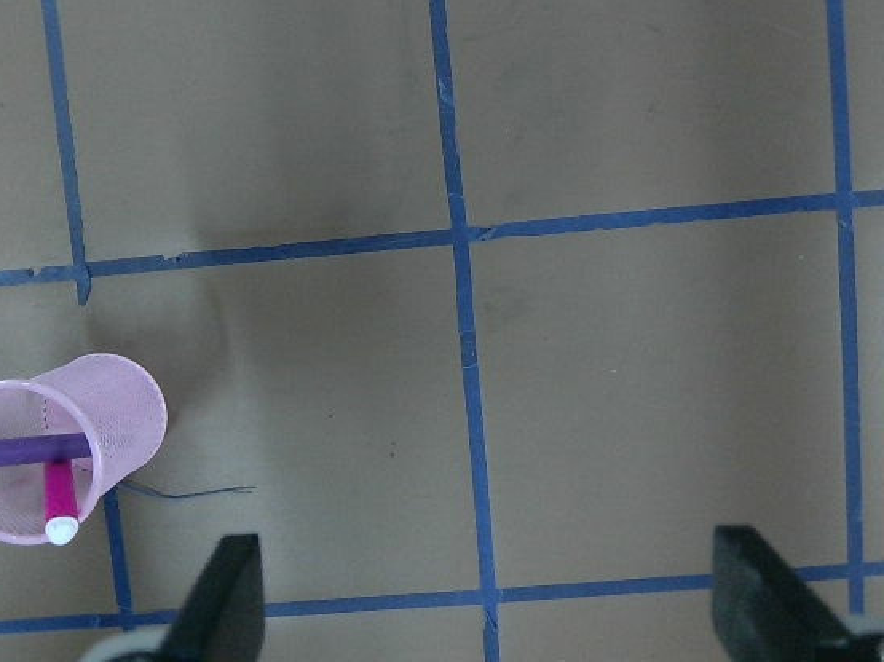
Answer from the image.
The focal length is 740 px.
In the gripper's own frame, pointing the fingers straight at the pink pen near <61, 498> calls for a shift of 0.203 meters left and 0.081 meters down.
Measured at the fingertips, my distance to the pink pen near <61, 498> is 0.308 meters.
